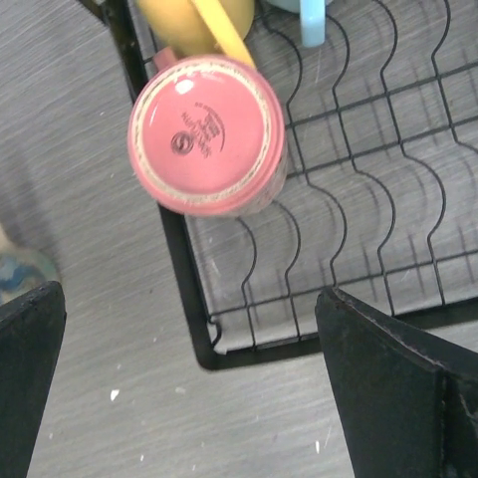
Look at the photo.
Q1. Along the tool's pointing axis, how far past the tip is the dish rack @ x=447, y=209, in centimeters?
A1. 14.8 cm more.

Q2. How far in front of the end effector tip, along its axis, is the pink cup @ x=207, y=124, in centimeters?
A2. Approx. 11.4 cm.

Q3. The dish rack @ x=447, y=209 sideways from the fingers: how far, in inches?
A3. Something like 7.7 in to the right.

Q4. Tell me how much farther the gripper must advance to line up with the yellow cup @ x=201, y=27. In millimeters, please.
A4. 204 mm in the pointing direction.

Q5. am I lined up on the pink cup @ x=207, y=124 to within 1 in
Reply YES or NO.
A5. YES

